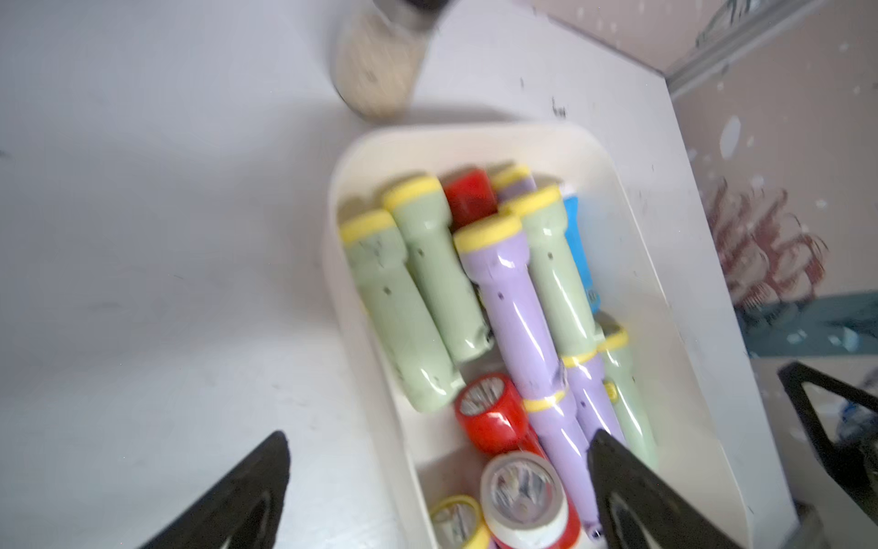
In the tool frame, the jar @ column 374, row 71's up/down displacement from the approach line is 10.6 cm up.
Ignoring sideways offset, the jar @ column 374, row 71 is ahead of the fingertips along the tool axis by 18.6 cm.
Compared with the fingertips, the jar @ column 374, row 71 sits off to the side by 4.3 cm left.
